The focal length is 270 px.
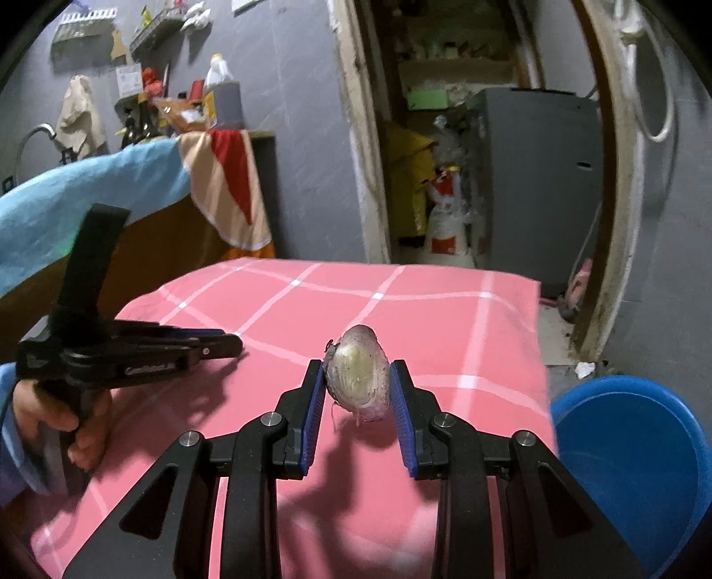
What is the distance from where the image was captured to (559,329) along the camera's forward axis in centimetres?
82.7

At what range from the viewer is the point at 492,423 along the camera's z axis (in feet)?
0.377

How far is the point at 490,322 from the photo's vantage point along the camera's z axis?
7.30 inches

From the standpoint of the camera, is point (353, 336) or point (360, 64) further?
point (360, 64)

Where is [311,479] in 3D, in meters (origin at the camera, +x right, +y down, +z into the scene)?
(-0.021, 0.091, 0.113)

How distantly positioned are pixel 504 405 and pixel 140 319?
371 mm

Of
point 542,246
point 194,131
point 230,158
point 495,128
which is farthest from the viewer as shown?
point 542,246

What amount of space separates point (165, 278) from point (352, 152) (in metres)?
0.495

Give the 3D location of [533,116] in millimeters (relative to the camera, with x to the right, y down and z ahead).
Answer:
(618, -619, 627)

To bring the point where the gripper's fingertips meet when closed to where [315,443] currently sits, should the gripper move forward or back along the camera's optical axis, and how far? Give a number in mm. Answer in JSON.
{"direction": "back", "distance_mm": 47}

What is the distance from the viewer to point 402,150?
1.334 metres

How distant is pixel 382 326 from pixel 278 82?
690 millimetres

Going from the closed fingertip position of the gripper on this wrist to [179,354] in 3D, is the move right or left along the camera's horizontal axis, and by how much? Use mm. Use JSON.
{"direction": "left", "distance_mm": 104}

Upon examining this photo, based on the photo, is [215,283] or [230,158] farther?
[230,158]

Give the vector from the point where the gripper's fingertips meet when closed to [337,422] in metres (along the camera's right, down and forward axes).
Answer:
(-0.010, 0.035, 0.017)

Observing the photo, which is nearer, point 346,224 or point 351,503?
point 351,503

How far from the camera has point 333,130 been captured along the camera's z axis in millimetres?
574

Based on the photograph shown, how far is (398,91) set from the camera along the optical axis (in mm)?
1381

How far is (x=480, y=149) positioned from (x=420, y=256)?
74.2 cm

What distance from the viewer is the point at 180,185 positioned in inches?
14.89

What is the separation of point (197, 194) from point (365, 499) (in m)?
0.520

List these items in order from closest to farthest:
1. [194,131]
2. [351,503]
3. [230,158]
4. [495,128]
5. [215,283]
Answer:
[351,503]
[215,283]
[230,158]
[194,131]
[495,128]

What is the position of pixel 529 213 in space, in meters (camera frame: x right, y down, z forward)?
(0.643, -0.304, 0.814)

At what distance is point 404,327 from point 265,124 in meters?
0.678

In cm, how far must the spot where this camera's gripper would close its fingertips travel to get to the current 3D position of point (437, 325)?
9.8

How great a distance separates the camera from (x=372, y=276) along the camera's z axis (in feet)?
1.027

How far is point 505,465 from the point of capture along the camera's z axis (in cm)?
6.0
